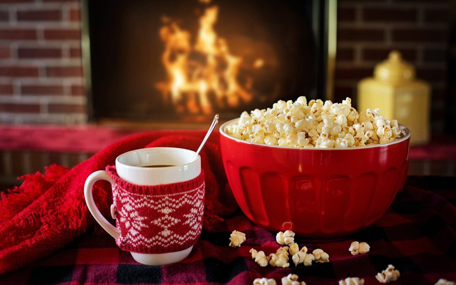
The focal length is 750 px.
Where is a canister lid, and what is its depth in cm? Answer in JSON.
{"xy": [394, 69], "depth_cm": 171.4}
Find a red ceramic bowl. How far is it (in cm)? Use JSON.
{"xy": [314, 184], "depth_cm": 76.5}
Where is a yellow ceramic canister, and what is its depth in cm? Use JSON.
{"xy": [398, 96], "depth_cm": 169.0}
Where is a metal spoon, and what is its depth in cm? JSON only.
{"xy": [206, 137], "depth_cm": 78.7}
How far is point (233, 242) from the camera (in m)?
0.79
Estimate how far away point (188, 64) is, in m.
1.92
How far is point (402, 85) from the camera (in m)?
1.72
